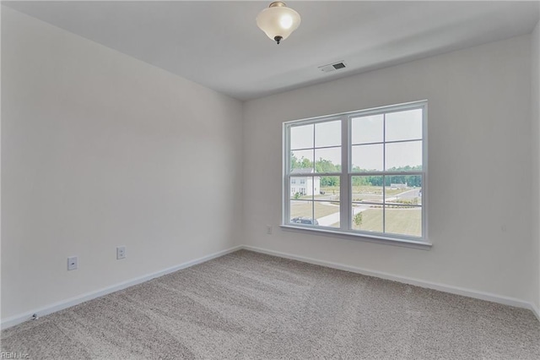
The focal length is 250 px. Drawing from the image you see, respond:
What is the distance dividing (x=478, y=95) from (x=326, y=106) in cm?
157

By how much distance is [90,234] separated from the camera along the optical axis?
7.93 feet

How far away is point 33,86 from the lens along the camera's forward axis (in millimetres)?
2076

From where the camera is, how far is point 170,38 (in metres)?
2.34

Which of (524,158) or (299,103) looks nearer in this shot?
(524,158)

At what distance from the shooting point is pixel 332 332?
1.91 metres

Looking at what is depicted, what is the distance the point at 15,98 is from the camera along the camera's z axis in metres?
1.98

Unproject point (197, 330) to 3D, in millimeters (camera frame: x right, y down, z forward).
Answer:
(-552, 1147, 1930)

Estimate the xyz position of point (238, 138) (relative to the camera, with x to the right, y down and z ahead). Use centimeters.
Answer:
(-52, -68, 412)

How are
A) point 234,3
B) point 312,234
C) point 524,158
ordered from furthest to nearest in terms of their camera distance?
point 312,234
point 524,158
point 234,3

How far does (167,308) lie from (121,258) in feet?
2.76

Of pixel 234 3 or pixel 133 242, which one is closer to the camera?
pixel 234 3

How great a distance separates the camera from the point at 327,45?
2443mm

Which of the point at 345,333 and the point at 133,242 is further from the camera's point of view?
the point at 133,242

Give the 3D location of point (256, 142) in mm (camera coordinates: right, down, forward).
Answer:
(-210, -604, 4055)

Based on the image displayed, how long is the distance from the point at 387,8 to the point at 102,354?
10.4 ft

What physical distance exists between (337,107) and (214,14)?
6.14 ft

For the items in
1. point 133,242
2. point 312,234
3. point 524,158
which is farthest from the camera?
point 312,234

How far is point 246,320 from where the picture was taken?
206 centimetres

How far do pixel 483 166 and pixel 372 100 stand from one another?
130 cm

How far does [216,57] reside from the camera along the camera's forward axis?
270cm

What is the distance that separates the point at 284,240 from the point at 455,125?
250 cm

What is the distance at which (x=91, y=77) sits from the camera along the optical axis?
7.94 ft
